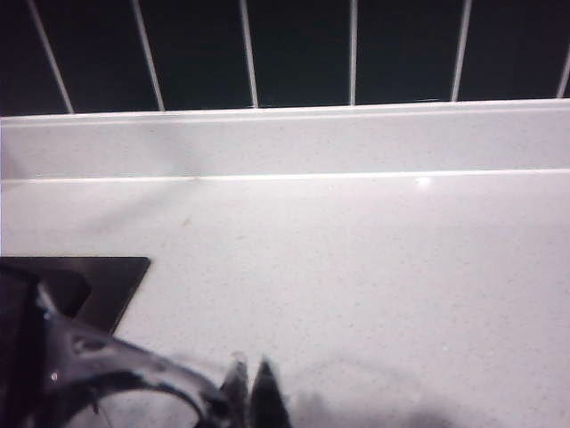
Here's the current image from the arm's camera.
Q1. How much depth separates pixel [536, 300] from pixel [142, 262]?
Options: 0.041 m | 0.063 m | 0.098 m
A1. 0.041 m

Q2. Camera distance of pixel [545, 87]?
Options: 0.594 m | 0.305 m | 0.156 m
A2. 0.305 m

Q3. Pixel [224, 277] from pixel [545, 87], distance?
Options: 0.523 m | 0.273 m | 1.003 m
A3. 0.273 m

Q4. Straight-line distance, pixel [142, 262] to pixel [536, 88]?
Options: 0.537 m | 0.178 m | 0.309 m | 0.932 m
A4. 0.309 m

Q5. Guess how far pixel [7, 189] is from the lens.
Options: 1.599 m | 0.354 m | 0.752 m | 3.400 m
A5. 0.354 m

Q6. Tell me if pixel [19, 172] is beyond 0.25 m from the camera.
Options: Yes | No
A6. Yes

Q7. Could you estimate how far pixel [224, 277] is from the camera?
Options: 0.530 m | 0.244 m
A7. 0.244 m

